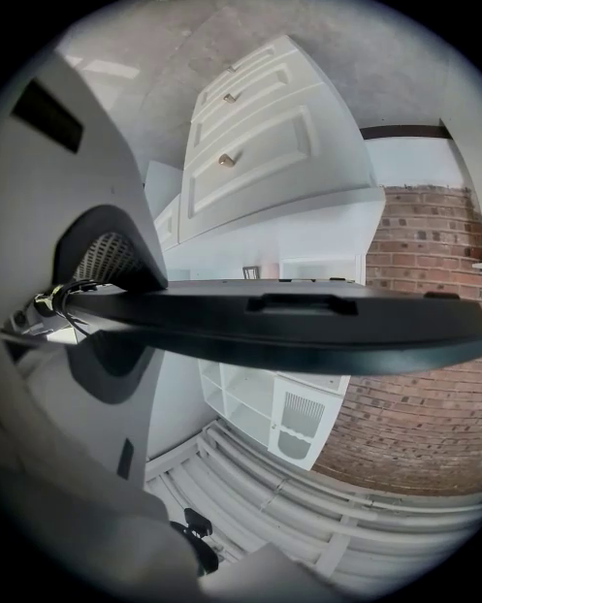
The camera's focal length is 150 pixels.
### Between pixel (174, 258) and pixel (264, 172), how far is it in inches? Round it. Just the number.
17

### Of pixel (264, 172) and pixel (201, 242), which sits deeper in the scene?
pixel (201, 242)

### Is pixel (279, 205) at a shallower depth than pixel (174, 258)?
Yes

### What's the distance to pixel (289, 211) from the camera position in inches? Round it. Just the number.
6

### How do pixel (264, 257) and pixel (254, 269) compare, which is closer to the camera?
pixel (264, 257)

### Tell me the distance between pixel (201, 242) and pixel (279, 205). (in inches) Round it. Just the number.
8

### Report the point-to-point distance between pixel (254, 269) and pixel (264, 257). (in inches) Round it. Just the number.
13

